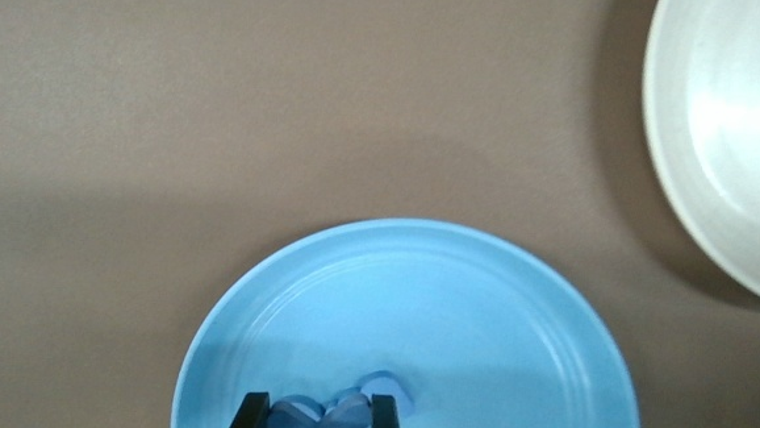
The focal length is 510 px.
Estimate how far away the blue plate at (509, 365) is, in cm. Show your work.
True size ≈ 17.7 cm
Edge pixels: (209, 317), (636, 400)
Size in the image = √((636 - 209)² + (400 - 317)²) = 435 px
Depth = focal length · true size / size in the image = 510 · 17.7 / 435 = 20.8 cm
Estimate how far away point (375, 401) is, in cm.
15.5
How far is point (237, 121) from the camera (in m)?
0.227
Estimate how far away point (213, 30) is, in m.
0.223
